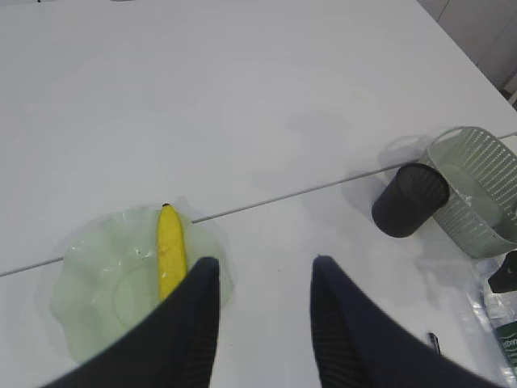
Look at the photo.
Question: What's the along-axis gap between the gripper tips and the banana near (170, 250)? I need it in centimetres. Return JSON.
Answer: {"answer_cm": 37.1}

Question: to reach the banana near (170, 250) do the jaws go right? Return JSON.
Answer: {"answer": false}

